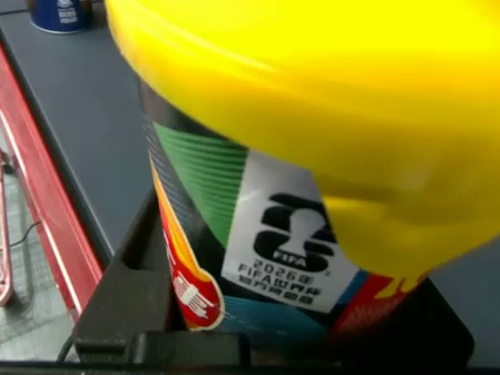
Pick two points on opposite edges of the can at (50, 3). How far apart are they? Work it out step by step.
Physical span: about 6.0 cm
Opposite edges: (27, 3), (90, 3)
Span in the image = 90 - 27 = 63 px
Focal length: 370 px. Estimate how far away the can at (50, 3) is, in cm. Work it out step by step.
Distance = focal length * physical span / span in the image = 370 * 6.0 / 63 = 35.2 cm
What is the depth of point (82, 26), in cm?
38.7
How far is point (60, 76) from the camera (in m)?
0.344
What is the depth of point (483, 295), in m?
0.261
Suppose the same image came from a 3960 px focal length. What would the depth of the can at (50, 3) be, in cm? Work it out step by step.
Distance = focal length * physical span / span in the image = 3960 * 6.0 / 63 = 377.1 cm
